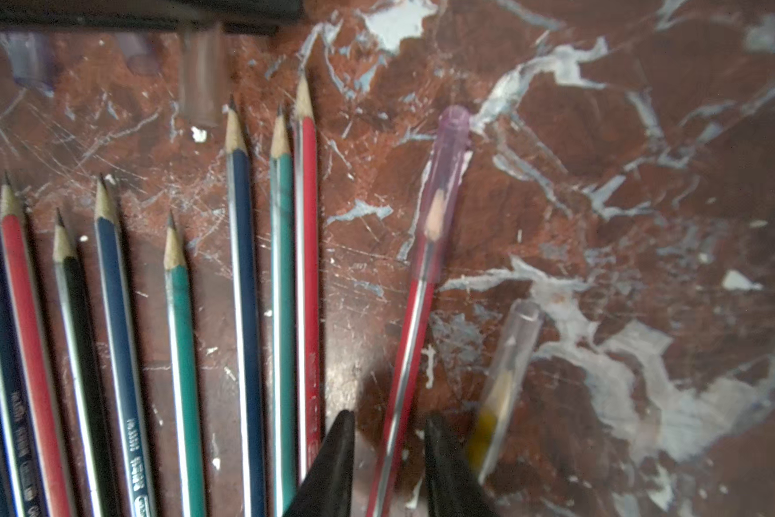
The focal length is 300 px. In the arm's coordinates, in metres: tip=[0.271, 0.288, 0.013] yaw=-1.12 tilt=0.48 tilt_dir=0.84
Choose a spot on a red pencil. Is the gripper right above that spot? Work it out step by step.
Red pencil: pixel (309, 401)
Where the gripper would land: (390, 421)
Offset right in the picture: about -0.027 m
Offset up in the picture: about 0.004 m
Picture right, in the arm's axes = (cos(yaw), sin(yaw)) = (cos(-1.12), sin(-1.12)) = (0.436, -0.900)
Picture up, in the arm's axes = (-sin(yaw), cos(yaw)) = (0.900, 0.436)
Move = offset right * picture right + offset up * picture up = -0.027 * (0.436, -0.900) + 0.004 * (0.900, 0.436) = (-0.008, 0.026) m
Target = tip + move = (0.271, 0.288) + (-0.008, 0.026) = (0.263, 0.314) m
Length of the move = sqrt((-0.008)^2 + 0.026^2) = 0.027 m
Lined up (within 0.02 m)? 0.027 >= 0.02, so no
